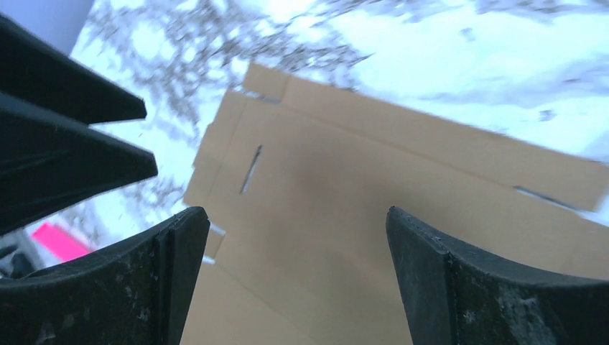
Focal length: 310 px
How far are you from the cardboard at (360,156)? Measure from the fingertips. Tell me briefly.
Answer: 0.114 metres away.
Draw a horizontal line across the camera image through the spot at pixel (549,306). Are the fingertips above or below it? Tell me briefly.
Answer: In the camera image, the fingertips are above the spot at pixel (549,306).
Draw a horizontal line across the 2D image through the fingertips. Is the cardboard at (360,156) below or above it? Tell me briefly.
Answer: In the 2D image, the cardboard at (360,156) is above the fingertips.
